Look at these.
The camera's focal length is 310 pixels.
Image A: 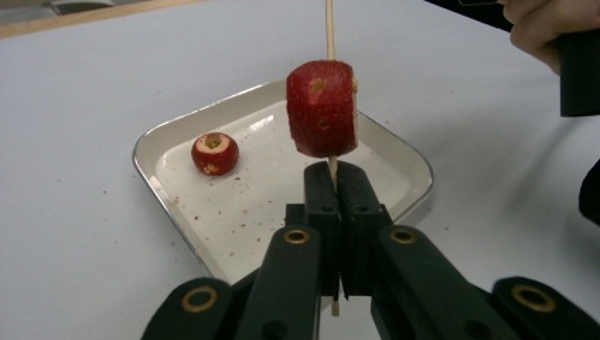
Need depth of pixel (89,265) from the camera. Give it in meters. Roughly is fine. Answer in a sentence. Pixel (89,265) lies at roughly 0.16 m from the camera.
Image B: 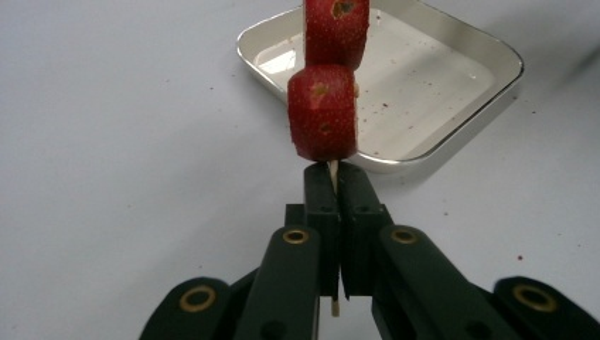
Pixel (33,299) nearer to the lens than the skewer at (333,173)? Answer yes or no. no
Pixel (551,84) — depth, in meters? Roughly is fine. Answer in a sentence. Looking through the camera, pixel (551,84) is about 0.21 m away.
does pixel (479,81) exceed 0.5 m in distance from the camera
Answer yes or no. no
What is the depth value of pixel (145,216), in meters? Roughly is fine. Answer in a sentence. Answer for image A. From where the picture was taken, pixel (145,216) is about 0.18 m away.
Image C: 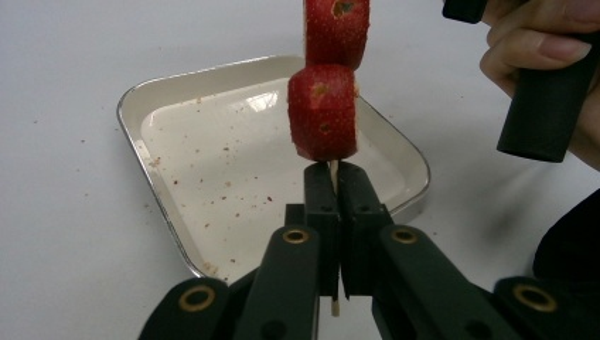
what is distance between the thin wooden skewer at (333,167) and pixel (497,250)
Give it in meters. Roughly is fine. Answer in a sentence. From the thin wooden skewer at (333,167) to pixel (497,250) it is 0.14 m.
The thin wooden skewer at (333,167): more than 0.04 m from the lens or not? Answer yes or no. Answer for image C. yes
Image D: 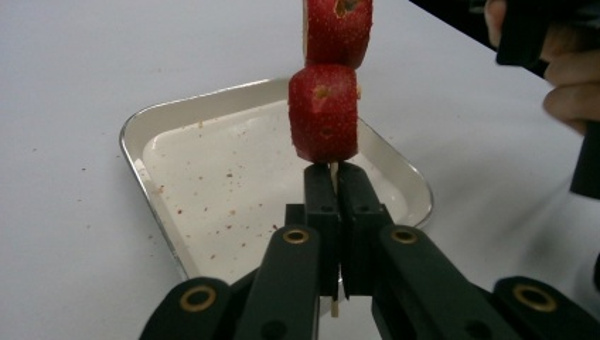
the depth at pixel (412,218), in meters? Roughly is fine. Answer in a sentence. Relative to the camera, pixel (412,218) sits at a depth of 0.19 m.
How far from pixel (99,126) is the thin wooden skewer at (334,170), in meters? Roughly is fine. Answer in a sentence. As the crow flies, the thin wooden skewer at (334,170) to pixel (99,126) is 0.17 m.
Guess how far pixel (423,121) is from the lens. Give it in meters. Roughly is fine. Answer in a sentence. Pixel (423,121) is at a depth of 0.27 m.
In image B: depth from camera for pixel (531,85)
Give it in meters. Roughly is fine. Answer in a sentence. Pixel (531,85) is at a depth of 0.21 m.
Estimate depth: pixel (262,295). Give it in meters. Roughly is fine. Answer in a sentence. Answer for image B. Along the camera's viewing axis, pixel (262,295) is 0.05 m out.
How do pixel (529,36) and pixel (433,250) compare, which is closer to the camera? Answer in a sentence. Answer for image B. Comparing pixel (529,36) and pixel (433,250), the smaller distance from the camera belongs to pixel (433,250).
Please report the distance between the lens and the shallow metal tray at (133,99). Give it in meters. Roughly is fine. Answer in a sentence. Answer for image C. The shallow metal tray at (133,99) sits 0.18 m from the camera.
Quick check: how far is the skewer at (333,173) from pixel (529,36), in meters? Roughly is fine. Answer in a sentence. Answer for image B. Between the skewer at (333,173) and pixel (529,36), the distance is 0.26 m.
